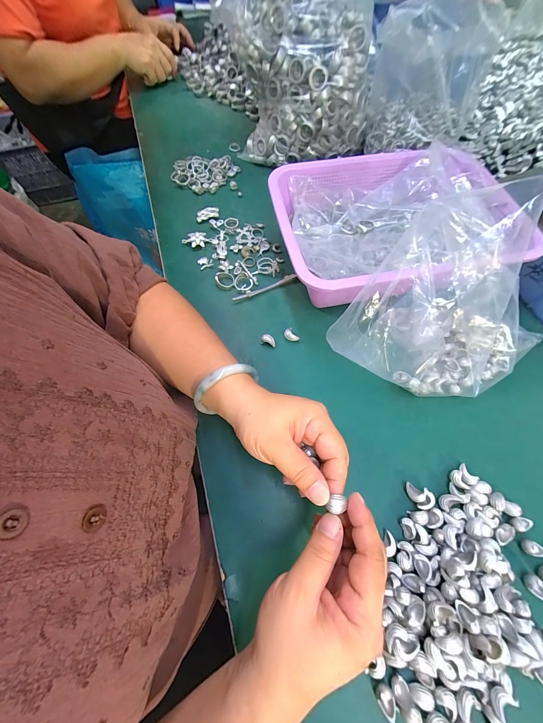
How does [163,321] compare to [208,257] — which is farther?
[208,257]

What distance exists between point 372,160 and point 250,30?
9.66 inches

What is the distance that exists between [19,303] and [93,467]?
107mm

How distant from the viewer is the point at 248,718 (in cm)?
15.2

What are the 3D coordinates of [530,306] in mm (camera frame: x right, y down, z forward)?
(354, -75, 372)

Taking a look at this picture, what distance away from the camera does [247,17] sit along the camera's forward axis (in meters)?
0.375

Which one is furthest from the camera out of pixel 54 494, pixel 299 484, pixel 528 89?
pixel 528 89

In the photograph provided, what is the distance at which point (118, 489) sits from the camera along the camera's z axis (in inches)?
6.69

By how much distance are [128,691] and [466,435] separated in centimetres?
34.4

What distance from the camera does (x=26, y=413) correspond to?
5.80 inches

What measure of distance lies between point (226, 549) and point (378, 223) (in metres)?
0.439

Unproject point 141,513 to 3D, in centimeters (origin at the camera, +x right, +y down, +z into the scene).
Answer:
(-8.5, 9.9, 17.7)

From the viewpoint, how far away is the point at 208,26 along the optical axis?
689 millimetres

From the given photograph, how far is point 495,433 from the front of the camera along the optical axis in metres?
0.302

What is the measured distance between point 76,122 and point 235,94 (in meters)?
0.418

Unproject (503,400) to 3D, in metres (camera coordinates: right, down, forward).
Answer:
(0.269, 0.045, 0.315)

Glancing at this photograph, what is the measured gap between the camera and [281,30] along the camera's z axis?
0.365 metres

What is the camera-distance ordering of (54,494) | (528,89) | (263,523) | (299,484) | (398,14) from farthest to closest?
(528,89) → (398,14) → (263,523) → (299,484) → (54,494)

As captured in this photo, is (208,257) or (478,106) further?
(478,106)

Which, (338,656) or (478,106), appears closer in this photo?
(338,656)

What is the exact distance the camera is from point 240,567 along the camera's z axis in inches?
9.78

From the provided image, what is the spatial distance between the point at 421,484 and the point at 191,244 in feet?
1.407

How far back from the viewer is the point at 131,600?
157 millimetres
